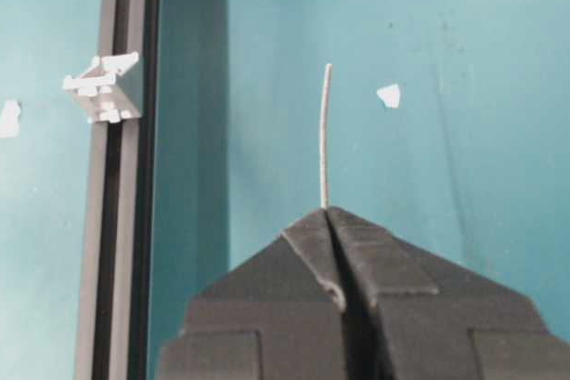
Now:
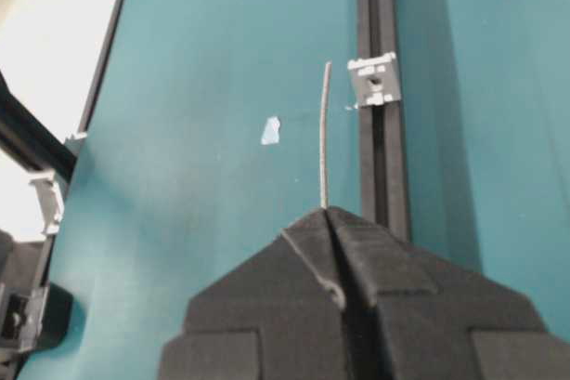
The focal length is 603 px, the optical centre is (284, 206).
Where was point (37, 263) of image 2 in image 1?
out of view
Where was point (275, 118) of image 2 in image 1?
[14, 102]
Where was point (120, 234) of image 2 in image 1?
out of view
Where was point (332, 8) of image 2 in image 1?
out of view
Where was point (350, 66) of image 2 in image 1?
[66, 85]
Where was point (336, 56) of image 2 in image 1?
[92, 24]
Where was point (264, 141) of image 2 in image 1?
[0, 133]
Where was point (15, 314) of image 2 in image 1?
out of view
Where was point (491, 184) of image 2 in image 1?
[247, 207]
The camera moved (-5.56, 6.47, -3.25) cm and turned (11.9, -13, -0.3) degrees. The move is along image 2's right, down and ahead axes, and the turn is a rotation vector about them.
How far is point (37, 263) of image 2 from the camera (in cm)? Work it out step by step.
Match in image 1: out of view, so can't triangulate
Depth ≈ 35.6 cm
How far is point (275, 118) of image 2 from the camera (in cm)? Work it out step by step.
Match in image 1: (14, 102)
Lens distortion: small
Corrected for the turn = (14, 102) rotated by (-11.9, 13, 0.3) degrees = (168, 231)
Shift in y = 231 - 118 = 113 px
Pixels from centre = 231 - 206 = 25 px
Depth = (focal length · move down - pixels from centre · move ahead) / shift = (603 · 6.47 - 25 · (-3.25)) / 113 = (3901.41 - (-81.25)) / 113 = 3982.66 / 113 = 35.2 cm
